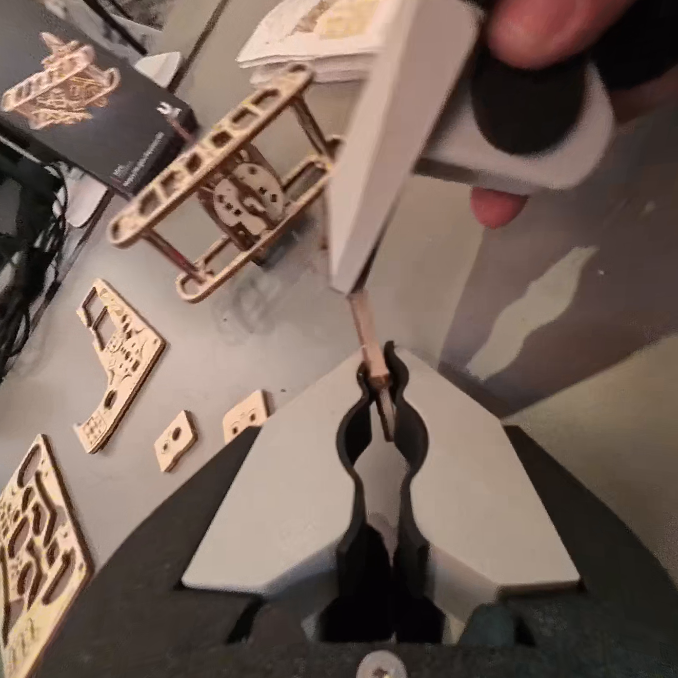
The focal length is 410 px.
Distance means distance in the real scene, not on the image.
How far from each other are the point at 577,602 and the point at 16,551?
1.280 ft

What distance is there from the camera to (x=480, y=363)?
14.7cm

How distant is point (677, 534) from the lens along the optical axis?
0.091 metres

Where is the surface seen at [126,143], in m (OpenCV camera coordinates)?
(-0.166, -0.153, 0.385)

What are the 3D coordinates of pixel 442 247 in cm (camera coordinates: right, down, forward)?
(4.7, -3.8, 18.1)

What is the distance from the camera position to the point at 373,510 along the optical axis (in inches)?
5.87

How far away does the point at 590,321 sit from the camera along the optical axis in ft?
0.421

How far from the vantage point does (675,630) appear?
0.157ft

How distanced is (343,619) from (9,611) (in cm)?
27.9

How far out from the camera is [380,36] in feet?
0.815

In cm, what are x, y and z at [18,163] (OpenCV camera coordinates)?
(-79.4, -42.7, 123.6)

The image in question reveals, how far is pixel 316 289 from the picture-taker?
22.2 cm

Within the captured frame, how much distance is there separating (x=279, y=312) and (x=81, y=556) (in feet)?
0.611

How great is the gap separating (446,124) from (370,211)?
25 millimetres

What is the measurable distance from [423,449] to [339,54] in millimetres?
262

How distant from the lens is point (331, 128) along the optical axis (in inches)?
10.84

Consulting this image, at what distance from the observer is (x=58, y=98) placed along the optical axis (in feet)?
1.262
